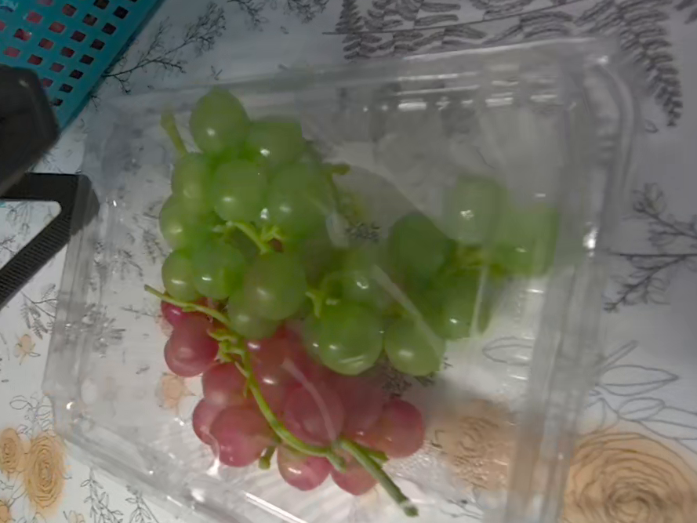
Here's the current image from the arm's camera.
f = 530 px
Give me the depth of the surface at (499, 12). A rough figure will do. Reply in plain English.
About 20 cm from the camera.
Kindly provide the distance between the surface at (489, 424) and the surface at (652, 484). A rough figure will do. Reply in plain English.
It's about 4 cm.
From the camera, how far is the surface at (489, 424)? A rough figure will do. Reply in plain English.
Estimated at 18 cm.
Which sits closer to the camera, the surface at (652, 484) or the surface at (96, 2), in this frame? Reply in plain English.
The surface at (652, 484) is nearer the lens.
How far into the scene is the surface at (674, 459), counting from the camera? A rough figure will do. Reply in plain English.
It's roughly 16 cm from the lens.
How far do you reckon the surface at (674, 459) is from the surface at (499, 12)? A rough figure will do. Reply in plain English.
I get 14 cm.
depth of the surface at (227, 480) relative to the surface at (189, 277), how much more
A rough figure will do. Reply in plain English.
About 4 cm further away.
